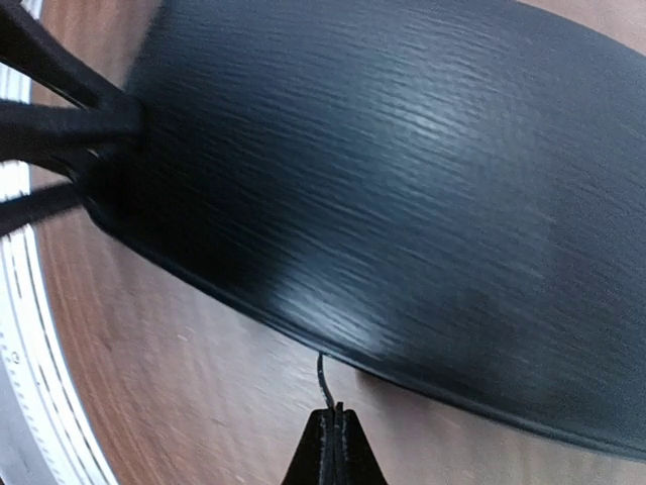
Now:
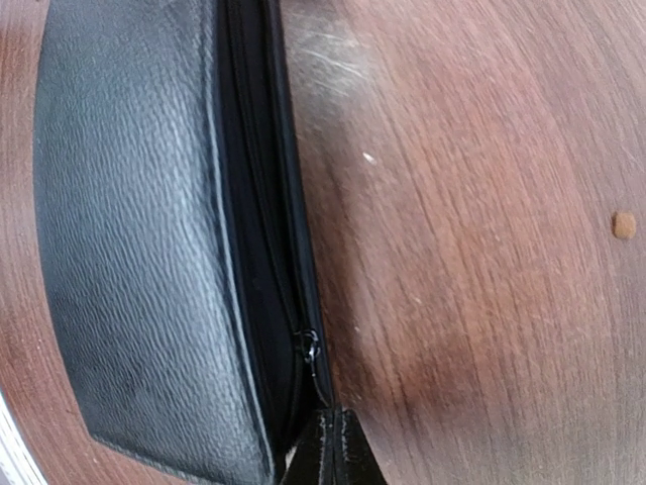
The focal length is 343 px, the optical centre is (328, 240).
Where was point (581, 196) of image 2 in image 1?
out of view
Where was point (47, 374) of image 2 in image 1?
[192, 373]
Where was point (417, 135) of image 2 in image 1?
out of view
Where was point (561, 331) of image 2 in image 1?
out of view
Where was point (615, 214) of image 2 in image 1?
out of view
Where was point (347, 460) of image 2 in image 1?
on the gripper
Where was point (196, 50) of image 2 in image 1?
out of view
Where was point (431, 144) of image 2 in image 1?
out of view
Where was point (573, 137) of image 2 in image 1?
out of view
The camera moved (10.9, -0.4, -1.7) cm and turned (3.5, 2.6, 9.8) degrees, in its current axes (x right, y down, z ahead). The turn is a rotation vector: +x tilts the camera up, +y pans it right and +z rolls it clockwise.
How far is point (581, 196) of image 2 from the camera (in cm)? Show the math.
Same point in image 1: out of view, so can't triangulate
Estimated depth ≈ 8.2 cm
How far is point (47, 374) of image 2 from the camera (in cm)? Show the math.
Same point in image 1: (192, 373)
Lens distortion: too large to triangulate
Estimated depth ≈ 14.0 cm
